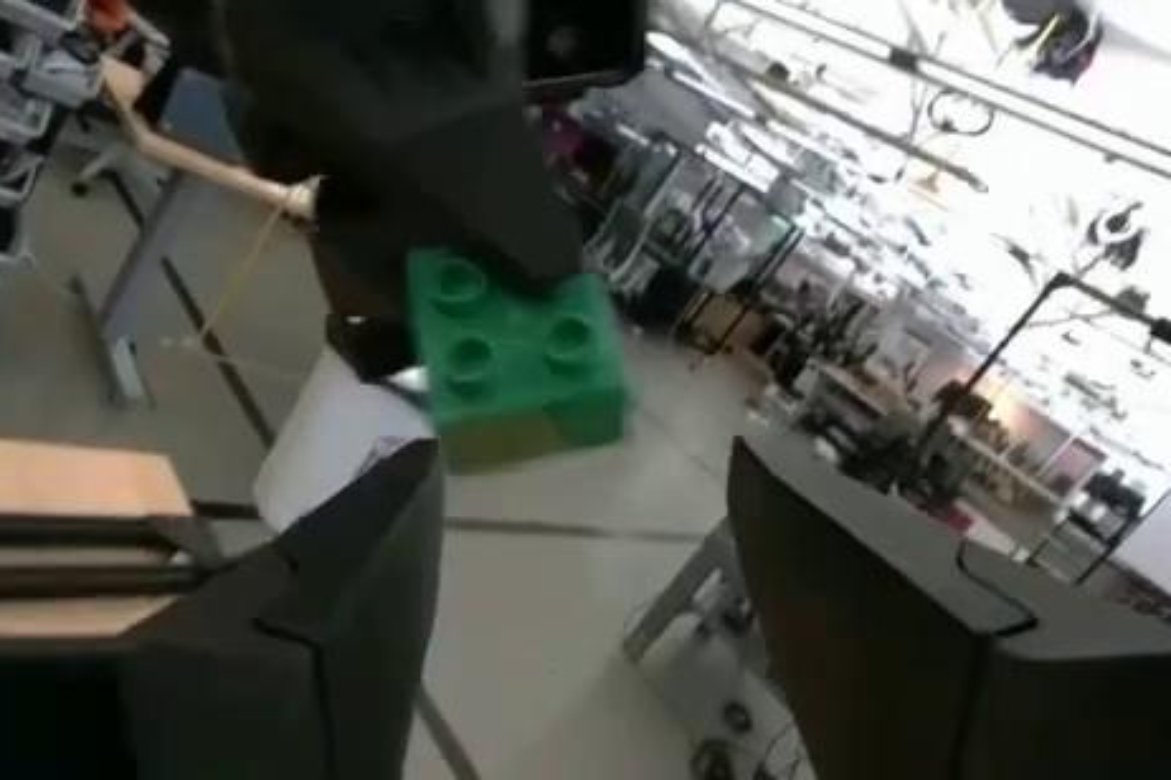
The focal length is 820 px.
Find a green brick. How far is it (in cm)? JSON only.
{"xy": [515, 348], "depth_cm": 12.8}
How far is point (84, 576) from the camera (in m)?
0.64
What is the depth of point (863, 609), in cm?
7.2
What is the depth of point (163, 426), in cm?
240.6
